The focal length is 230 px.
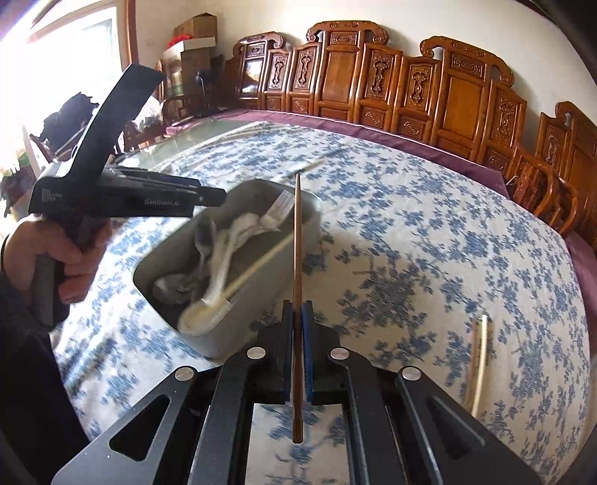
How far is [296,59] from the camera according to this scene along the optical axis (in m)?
1.097

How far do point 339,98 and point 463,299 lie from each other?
128.2 cm

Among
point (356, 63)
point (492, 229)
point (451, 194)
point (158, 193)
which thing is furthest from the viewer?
point (356, 63)

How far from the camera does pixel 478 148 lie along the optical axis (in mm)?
776

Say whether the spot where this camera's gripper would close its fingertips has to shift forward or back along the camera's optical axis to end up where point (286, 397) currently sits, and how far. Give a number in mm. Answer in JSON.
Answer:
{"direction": "back", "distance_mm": 64}

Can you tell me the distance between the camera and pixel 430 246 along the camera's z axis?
0.280 m

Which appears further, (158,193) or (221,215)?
(221,215)

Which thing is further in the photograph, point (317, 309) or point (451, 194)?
point (451, 194)

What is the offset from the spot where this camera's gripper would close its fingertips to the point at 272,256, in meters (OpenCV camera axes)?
(-0.022, -0.033, 0.065)

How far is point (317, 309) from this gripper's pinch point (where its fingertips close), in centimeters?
9.8

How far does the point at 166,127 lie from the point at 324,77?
1.146 meters

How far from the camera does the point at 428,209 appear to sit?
0.340m

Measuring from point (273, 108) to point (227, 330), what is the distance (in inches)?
62.64

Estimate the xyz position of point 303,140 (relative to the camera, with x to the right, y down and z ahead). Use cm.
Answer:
(1.7, -29.2, 55.6)

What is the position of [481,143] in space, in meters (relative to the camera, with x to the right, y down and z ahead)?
(0.896, -0.529, 0.755)

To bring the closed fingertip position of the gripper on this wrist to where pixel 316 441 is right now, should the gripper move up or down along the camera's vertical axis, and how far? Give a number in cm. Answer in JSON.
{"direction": "down", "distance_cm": 11.3}

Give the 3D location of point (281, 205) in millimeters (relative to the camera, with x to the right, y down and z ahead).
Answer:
(-20, -58, 285)

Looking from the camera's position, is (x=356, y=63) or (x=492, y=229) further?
(x=356, y=63)

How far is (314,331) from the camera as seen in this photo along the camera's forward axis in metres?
0.093

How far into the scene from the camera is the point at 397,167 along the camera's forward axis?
450 mm

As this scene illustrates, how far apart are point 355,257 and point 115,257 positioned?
0.352 meters

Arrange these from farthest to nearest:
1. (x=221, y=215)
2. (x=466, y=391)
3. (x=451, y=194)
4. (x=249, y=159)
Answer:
(x=249, y=159) > (x=451, y=194) > (x=221, y=215) > (x=466, y=391)

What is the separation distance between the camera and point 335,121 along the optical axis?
1.105 metres

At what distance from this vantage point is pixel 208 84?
4.331ft

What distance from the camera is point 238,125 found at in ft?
2.325

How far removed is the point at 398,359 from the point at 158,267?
0.861 ft

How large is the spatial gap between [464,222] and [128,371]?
51.8cm
